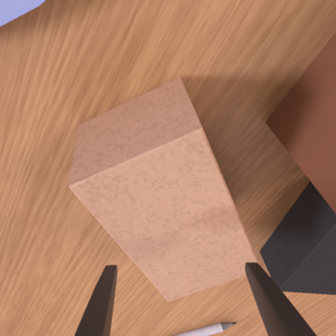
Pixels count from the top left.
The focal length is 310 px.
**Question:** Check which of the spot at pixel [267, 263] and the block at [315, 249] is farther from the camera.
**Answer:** The spot at pixel [267, 263]

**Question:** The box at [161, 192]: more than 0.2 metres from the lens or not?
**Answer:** No

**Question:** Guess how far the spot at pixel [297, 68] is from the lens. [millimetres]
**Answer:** 151 millimetres

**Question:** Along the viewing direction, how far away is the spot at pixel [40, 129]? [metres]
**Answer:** 0.151 metres

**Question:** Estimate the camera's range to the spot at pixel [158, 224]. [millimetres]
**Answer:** 134 millimetres

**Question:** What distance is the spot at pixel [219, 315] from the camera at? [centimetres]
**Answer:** 28.8 centimetres

